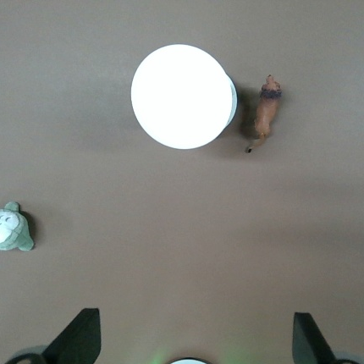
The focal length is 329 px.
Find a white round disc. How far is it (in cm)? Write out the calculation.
Position in the image: (181, 95)
Edge pixels: (144, 59), (219, 134)
Span in the image = sqrt((219 - 144)^2 + (134 - 59)^2) = 106 px
True span ≈ 11.6 cm
Depth = focal length * true span / span in the image = 329 * 11.6 / 106 = 36.0 cm
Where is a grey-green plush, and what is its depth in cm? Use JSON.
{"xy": [1, 230], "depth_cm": 59.5}
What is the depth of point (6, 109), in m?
0.60
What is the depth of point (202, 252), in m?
0.66
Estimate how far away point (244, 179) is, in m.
0.62
